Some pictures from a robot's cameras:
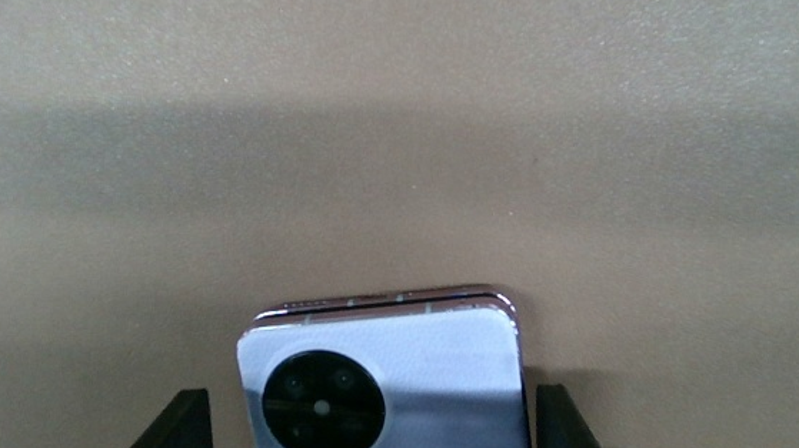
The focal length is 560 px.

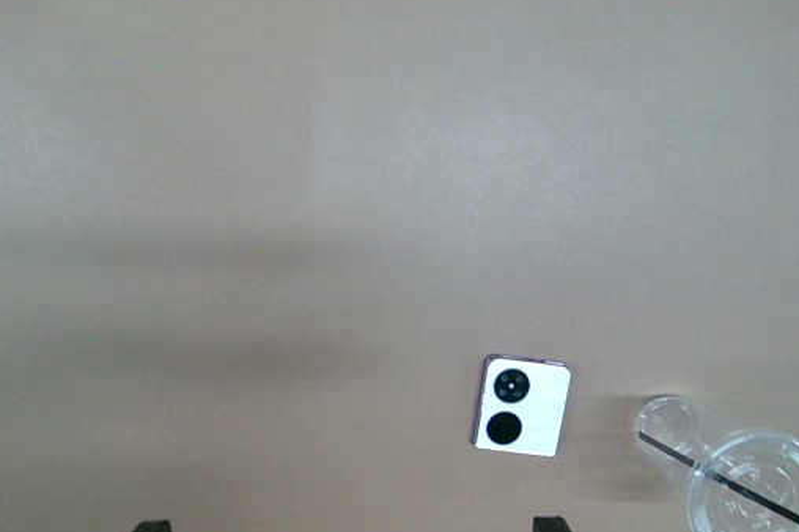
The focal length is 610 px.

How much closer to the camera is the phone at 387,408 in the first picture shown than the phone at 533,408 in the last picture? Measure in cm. 39.9 cm
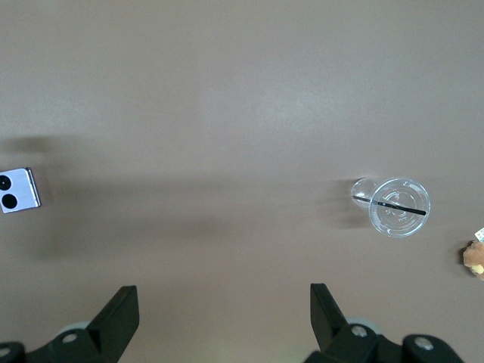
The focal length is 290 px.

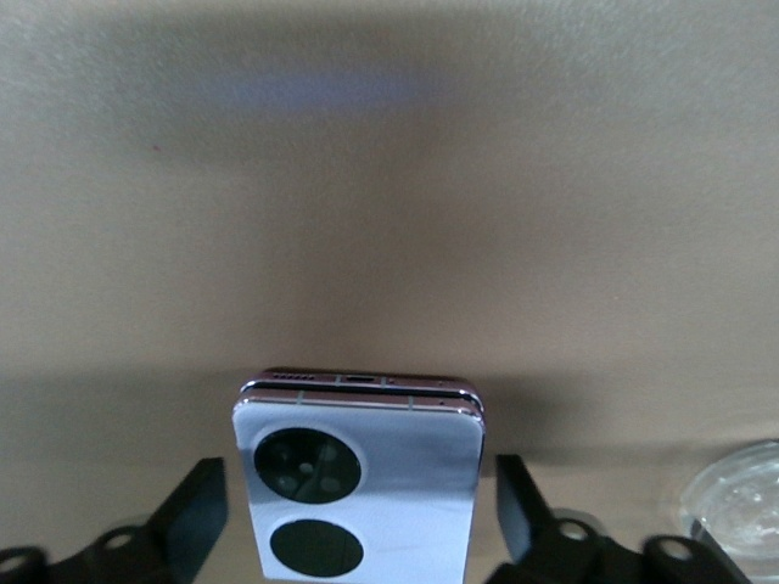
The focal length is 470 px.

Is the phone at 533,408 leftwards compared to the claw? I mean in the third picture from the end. no
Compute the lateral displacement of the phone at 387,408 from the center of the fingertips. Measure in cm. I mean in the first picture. 0.4 cm right
